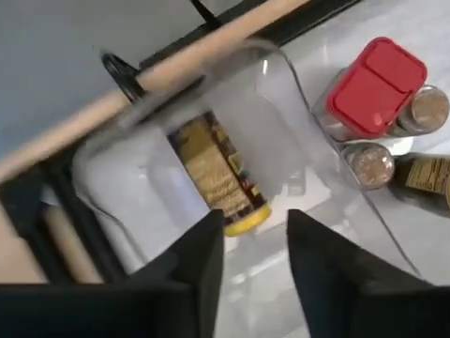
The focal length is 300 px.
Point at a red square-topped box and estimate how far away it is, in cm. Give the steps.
Pixel: (377, 84)
Edges: (346, 126), (405, 49)
Apparent span = √((405 − 346)² + (126 − 49)²) = 97 px
Real span ≈ 6.6 cm
Distance from the camera = focal length × real span / apparent span = 300 × 6.6 / 97 = 20.4 cm
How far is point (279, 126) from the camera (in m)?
0.30
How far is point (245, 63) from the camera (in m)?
0.30
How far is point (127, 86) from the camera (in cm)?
27.5
